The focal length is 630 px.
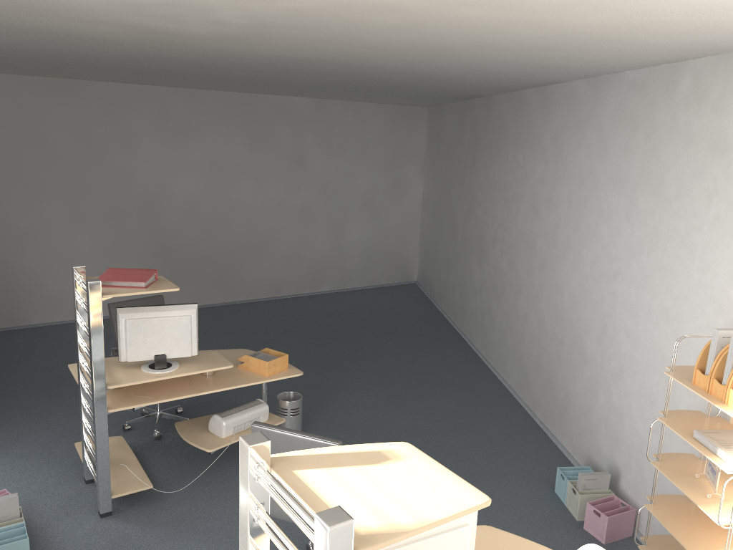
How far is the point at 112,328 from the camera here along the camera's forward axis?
522 centimetres

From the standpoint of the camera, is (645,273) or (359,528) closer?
(359,528)

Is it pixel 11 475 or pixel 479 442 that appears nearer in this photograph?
pixel 11 475

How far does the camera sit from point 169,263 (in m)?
8.66

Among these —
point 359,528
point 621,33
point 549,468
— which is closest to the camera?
point 359,528

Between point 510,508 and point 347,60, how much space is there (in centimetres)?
333

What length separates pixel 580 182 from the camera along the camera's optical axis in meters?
5.06

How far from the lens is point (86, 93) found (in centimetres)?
768

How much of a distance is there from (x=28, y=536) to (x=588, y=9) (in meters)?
4.18

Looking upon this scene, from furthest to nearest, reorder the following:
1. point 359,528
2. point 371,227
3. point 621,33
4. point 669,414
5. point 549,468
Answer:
1. point 371,227
2. point 549,468
3. point 669,414
4. point 621,33
5. point 359,528

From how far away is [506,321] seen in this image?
6.69 meters

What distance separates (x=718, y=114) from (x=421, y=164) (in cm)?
742

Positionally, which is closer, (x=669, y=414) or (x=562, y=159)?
(x=669, y=414)

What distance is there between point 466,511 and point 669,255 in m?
2.74

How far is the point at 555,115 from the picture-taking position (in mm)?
5535

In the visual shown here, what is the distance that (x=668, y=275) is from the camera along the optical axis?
388cm

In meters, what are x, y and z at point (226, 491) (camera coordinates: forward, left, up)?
(4.46, 0.98, -1.52)

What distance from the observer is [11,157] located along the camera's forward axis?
7.37 metres

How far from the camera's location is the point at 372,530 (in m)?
1.65

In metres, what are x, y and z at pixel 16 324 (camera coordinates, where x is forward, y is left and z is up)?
(7.75, 4.27, -0.60)

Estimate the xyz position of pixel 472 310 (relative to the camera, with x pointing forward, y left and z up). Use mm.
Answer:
(7874, -1319, -440)

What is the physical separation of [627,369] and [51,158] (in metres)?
6.76

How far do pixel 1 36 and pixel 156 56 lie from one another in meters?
1.07
